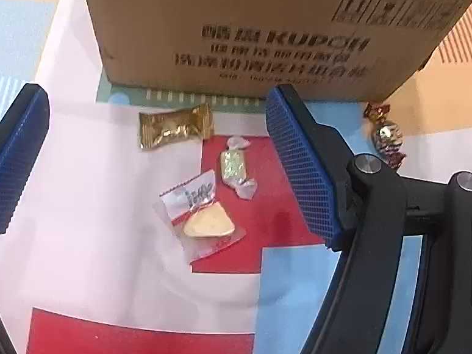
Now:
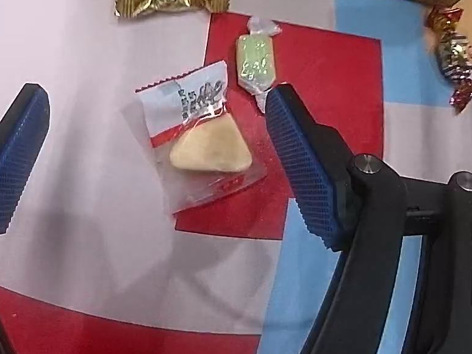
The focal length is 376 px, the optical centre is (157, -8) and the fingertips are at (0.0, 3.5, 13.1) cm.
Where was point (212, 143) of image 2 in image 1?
[209, 220]
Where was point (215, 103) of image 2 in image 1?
[208, 196]
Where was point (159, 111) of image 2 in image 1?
[175, 205]
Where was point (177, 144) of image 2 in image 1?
[187, 223]
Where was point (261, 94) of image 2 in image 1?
[238, 187]
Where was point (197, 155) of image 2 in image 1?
[200, 228]
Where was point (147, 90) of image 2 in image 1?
[166, 194]
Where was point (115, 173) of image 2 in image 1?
[152, 244]
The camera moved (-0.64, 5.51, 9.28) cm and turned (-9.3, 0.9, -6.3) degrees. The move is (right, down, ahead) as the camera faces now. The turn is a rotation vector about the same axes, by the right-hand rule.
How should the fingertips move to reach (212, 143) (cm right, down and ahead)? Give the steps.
In image 1: (209, 220)
Lens distortion: large, but it has little effect on this depth
Corrected for the turn = (209, 220) rotated by (9.3, -0.9, 6.3) degrees = (179, 147)
Disparity in x = 179 - 212 = -33 px
Pixels from centre = 179 - 157 = 22 px
Depth = (focal length * move right - pixels from centre * move ahead) / disparity = (376 * (-0.64) - 22 * 9.28) / (-33) = (-240.64 - 204.16) / (-33) = -444.8 / (-33) = 13.5 cm
Right of the camera ~ 2.1 cm
Down from the camera ~ 5.8 cm
Offset = (right, down, depth) - fingertips = (2.1, 5.8, 13.5) - (0.0, 3.5, 13.1) = (2.1, 2.3, 0.4) cm
Between the fingers? no
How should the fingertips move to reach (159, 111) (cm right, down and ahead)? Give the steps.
In image 1: (175, 205)
Lens distortion: too large to triangulate
Depth ~ 14.2 cm
Right of the camera ~ 0.1 cm
Down from the camera ~ 4.7 cm
Offset = (right, down, depth) - fingertips = (0.1, 4.7, 14.2) - (0.0, 3.5, 13.1) = (0.1, 1.2, 1.1) cm
Between the fingers? maybe
